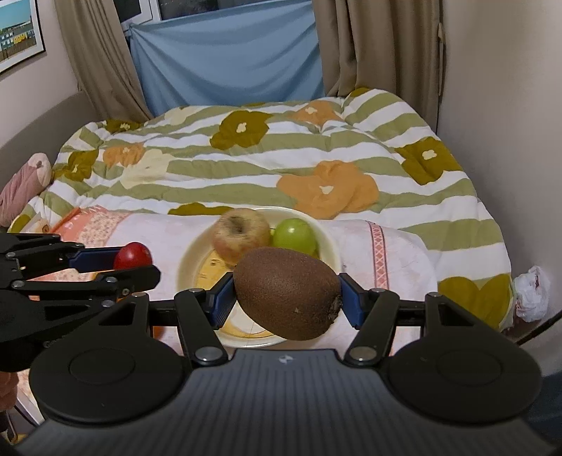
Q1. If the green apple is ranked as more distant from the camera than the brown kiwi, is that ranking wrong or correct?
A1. Correct

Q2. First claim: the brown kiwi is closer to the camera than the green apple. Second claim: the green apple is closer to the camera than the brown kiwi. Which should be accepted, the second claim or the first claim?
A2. The first claim

